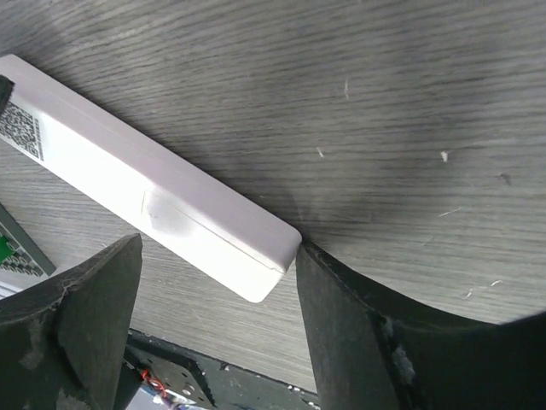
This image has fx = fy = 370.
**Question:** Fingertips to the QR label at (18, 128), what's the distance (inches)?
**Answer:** 3.9 inches.

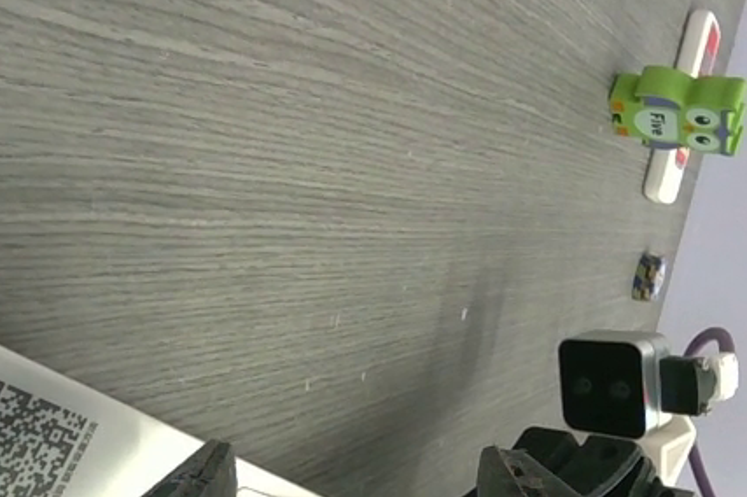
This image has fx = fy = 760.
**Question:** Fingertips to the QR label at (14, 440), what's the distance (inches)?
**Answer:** 2.5 inches.

